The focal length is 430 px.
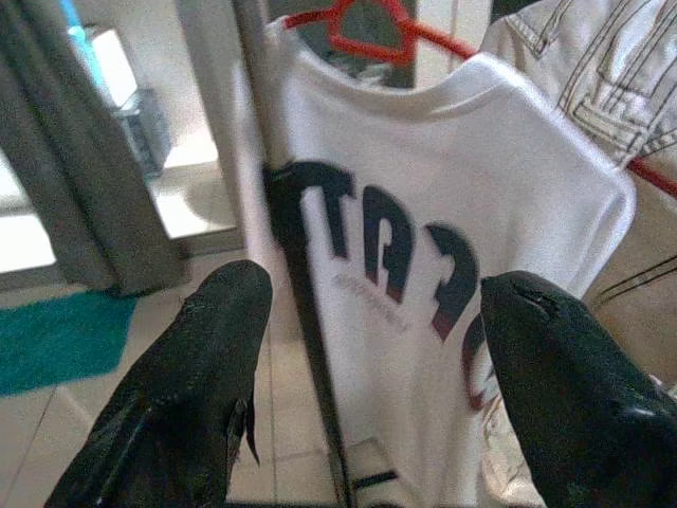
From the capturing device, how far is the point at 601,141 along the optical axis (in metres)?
0.23

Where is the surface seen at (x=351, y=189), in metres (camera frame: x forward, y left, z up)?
(0.332, -0.007, 0.047)

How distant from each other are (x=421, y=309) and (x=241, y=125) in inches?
8.62

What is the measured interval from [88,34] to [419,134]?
1.03 metres

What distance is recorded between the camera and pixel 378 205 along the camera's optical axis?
1.088 ft

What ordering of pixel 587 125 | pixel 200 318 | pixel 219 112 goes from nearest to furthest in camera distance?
pixel 200 318 → pixel 587 125 → pixel 219 112

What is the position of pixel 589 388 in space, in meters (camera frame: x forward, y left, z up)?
(0.064, -0.037, -0.020)

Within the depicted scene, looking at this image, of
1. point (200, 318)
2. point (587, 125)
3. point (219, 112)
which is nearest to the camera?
point (200, 318)

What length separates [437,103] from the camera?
0.26m

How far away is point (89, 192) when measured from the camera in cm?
100.9

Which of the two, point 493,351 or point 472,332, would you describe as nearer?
point 493,351

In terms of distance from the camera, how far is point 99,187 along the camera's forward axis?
100.6 centimetres

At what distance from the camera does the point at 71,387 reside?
1048mm

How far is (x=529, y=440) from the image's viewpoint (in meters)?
0.08

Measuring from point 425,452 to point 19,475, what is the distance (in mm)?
886

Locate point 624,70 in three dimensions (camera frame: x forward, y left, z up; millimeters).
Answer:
(221, -144, 93)

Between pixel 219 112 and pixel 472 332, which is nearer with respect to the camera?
pixel 472 332

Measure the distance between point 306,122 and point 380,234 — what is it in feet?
0.35

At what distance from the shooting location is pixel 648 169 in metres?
0.22

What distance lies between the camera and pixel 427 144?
27.5 cm

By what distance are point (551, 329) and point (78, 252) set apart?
123.8 cm

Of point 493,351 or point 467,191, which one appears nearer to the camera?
point 493,351

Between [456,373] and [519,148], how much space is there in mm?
234
